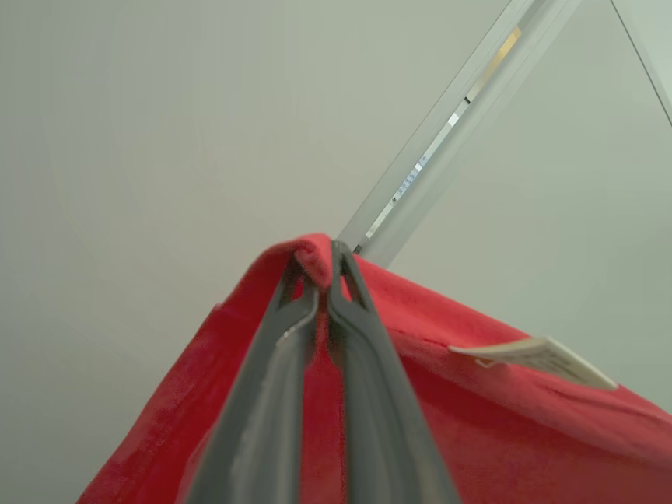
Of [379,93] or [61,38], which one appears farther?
[379,93]

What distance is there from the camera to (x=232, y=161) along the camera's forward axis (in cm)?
37.4

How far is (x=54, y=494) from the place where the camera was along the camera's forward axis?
38.6 cm

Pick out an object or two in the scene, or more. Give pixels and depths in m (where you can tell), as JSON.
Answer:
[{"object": "white label", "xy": [534, 352]}, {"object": "red garment", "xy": [512, 432]}, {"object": "pale wall", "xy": [5, 159], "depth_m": 0.299}]

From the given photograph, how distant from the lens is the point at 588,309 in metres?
0.674

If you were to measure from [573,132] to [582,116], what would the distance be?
0.027 m

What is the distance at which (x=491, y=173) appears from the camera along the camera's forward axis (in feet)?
1.701

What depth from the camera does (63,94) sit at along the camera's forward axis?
0.997 ft

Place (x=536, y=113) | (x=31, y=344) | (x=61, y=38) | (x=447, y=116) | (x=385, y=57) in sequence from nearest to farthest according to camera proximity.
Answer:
1. (x=61, y=38)
2. (x=31, y=344)
3. (x=385, y=57)
4. (x=447, y=116)
5. (x=536, y=113)

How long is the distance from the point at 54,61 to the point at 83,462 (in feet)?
1.321

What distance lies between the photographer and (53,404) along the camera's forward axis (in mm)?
364

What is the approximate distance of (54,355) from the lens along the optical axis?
0.353 metres

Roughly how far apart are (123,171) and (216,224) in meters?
0.100

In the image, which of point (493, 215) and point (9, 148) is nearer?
point (9, 148)

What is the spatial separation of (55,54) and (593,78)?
2.196 ft

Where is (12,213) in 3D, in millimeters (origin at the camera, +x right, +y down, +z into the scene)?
(-288, -34, 311)

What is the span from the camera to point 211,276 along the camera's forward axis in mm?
393

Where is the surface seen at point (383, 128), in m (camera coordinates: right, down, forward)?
(0.054, -0.141, 0.431)
